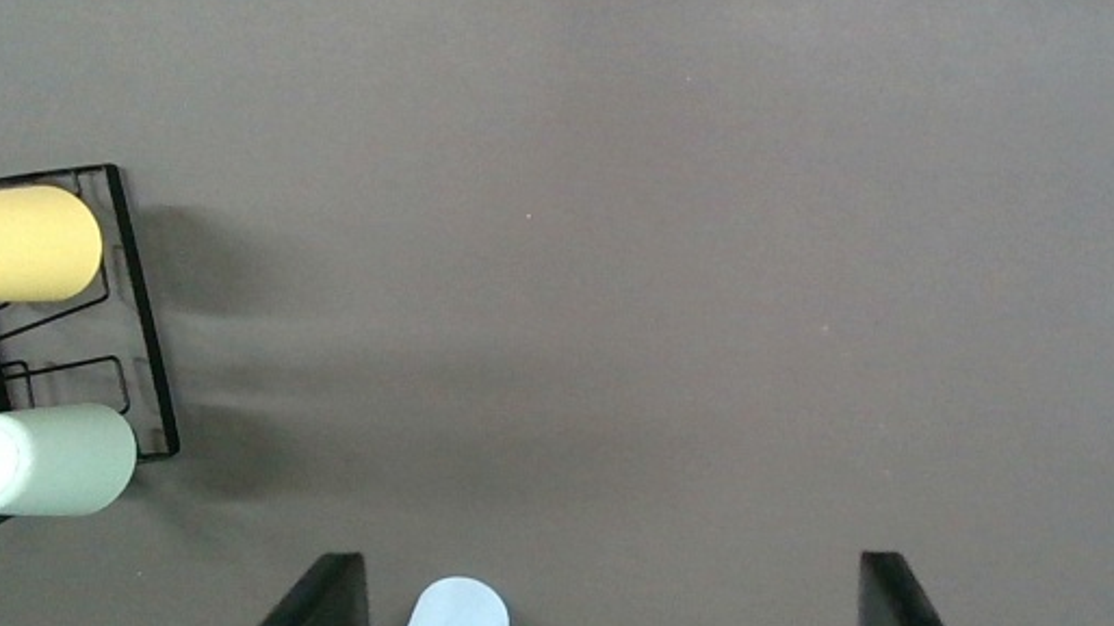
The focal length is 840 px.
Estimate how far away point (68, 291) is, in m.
0.53
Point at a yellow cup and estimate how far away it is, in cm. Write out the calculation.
Location: (27, 241)
Edges: (28, 187), (28, 300)
Size in pixels = 300 − 187 = 113 px
True size ≈ 7.1 cm
Depth = focal length × true size ÷ size in pixels = 840 × 7.1 ÷ 113 = 52.8 cm
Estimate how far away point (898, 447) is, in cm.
62.3
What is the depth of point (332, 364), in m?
0.63
